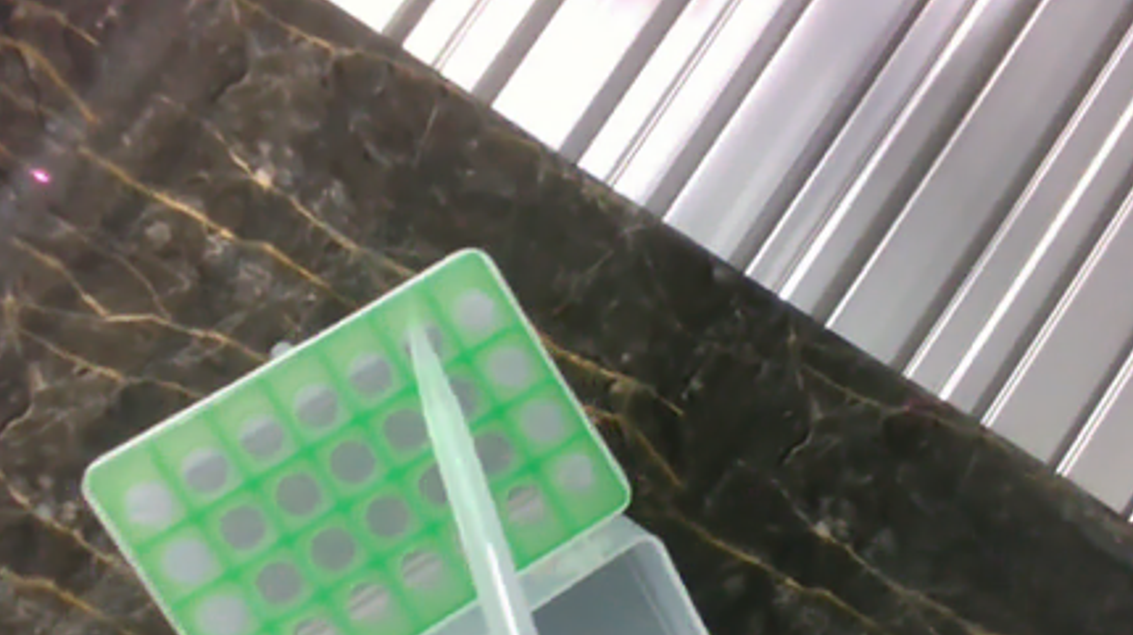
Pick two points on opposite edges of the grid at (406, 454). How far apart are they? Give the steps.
Actual size ≈ 12.2 cm
Edges: (164, 609), (550, 363)
Size in the image = √((550 - 164)² + (609 - 363)²) = 458 px
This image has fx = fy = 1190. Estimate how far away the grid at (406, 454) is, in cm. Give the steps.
Distance = focal length × actual size / size in the image = 1190 × 12.2 / 458 = 31.7 cm
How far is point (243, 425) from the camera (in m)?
0.32
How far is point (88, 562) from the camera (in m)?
0.44
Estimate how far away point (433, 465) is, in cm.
32.4
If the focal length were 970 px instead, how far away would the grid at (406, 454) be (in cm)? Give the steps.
Distance = focal length × actual size / size in the image = 970 × 12.2 / 458 = 25.8 cm
